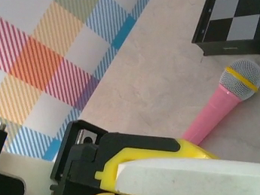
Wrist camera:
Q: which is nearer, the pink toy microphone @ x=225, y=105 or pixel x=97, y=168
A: Looks like pixel x=97, y=168.
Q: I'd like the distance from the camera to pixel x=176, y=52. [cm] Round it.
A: It's roughly 54 cm from the lens.
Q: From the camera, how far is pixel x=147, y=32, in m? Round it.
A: 0.62 m from the camera.
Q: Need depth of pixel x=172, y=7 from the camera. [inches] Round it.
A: 24 in or so.
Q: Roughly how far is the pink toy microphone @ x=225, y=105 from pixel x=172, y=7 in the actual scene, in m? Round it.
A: That's roughly 0.29 m.
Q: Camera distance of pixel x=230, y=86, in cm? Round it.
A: Pixel x=230, y=86 sits about 39 cm away.
